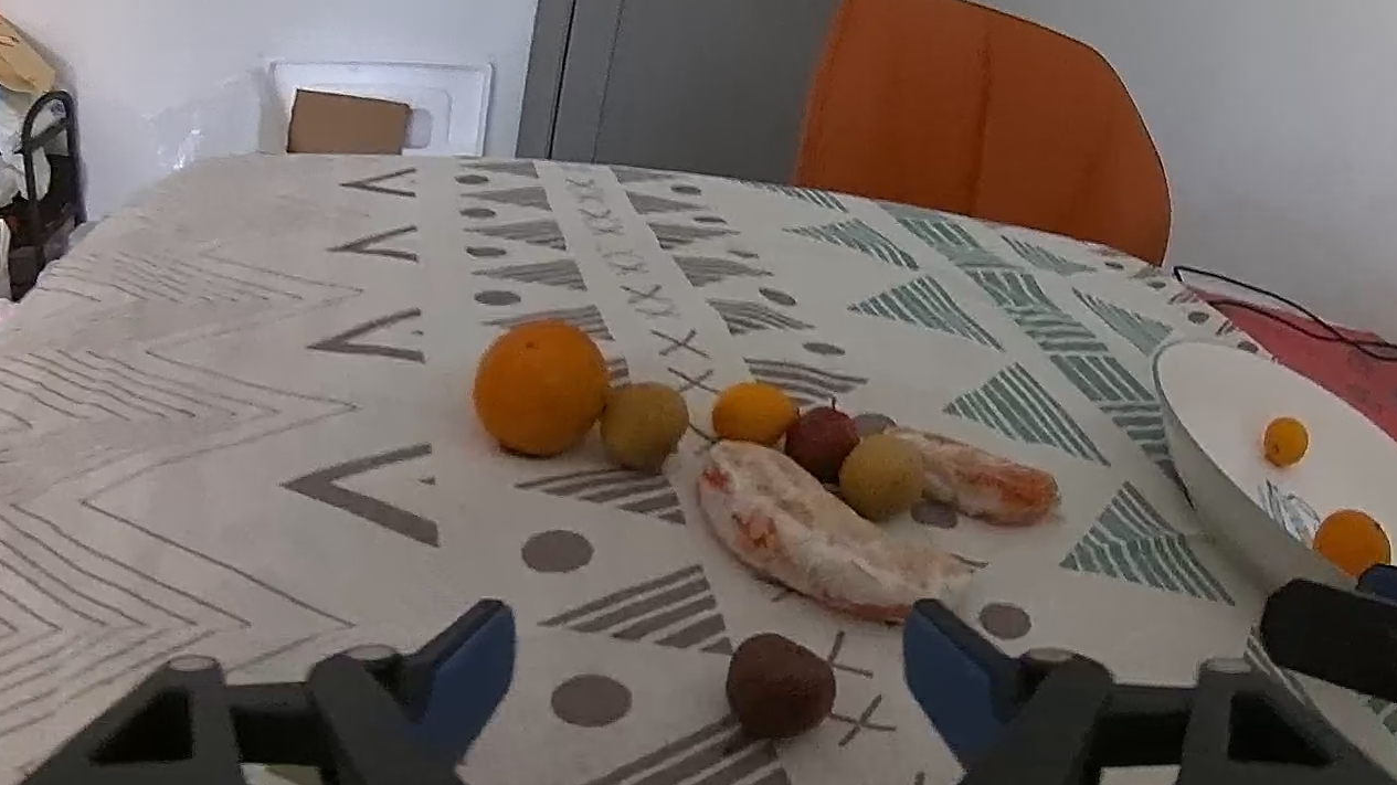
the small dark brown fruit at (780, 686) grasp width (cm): 2.5
